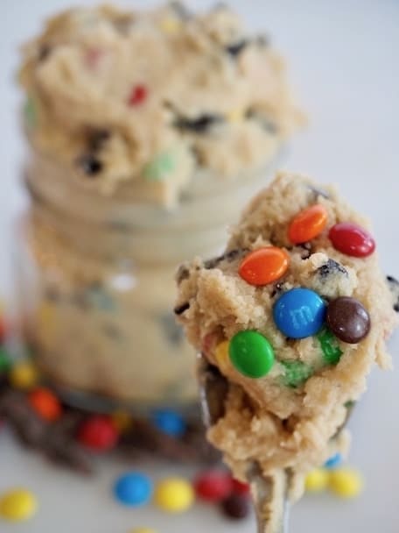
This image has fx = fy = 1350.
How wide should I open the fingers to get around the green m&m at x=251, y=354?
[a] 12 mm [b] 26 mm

[a]

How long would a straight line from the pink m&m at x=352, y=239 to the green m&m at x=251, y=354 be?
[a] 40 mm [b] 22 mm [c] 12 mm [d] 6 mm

[a]

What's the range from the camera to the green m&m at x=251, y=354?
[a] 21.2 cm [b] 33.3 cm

[b]

